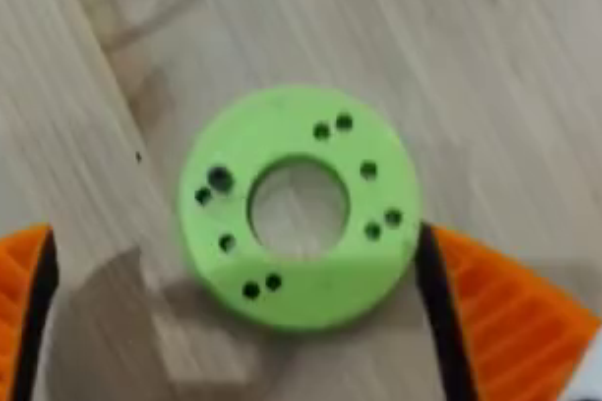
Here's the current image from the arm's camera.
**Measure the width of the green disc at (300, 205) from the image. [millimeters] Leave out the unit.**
87

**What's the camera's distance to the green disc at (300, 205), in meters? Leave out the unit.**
0.274

